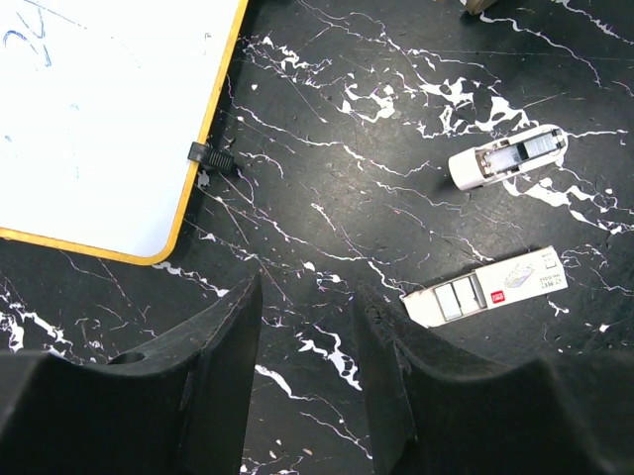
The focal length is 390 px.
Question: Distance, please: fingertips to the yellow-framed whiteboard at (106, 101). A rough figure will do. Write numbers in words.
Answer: Eight inches

